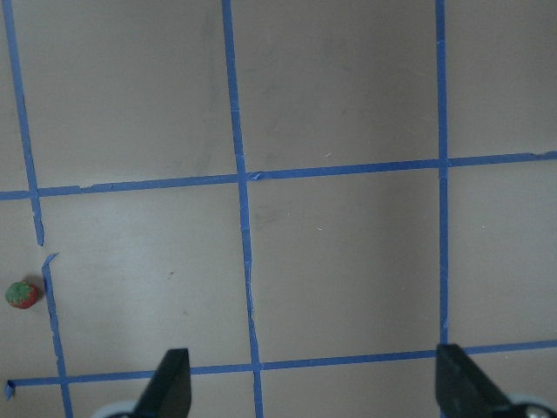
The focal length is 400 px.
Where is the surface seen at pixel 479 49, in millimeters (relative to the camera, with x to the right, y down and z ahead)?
(225, -182, 453)

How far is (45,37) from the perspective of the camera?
44.5 cm

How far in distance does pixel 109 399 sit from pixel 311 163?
389 millimetres

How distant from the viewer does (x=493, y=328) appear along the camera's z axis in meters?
0.50

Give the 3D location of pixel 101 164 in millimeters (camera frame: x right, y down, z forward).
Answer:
(-206, -54, 467)

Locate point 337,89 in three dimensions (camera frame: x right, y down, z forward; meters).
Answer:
(0.065, -0.137, 0.458)

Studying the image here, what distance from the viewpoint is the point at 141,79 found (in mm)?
453

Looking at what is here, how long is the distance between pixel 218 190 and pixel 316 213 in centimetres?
11.9

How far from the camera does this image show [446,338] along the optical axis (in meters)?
0.51

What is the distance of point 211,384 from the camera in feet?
1.67

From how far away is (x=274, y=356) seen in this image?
1.657ft

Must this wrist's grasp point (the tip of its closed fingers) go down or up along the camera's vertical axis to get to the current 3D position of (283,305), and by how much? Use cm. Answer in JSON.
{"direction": "down", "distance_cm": 5.8}

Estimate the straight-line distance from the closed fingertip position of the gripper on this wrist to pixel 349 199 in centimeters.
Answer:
33.2

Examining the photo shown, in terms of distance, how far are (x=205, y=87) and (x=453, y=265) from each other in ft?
1.18

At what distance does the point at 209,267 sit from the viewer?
1.599ft

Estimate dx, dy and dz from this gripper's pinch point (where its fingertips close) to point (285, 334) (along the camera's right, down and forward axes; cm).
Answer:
(-0.5, 9.6, 34.1)

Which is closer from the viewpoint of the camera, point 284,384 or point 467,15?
point 467,15

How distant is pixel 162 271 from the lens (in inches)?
19.17

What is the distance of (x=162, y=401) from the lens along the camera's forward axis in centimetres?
11.2

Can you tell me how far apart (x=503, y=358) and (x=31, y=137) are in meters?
0.63

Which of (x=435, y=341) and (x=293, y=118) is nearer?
(x=293, y=118)

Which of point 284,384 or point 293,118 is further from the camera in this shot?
point 284,384

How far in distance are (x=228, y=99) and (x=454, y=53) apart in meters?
0.26

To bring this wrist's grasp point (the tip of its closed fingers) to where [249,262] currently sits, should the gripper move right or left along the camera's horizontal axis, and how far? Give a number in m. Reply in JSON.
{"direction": "left", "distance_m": 0.049}

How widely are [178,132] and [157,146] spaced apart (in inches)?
1.18
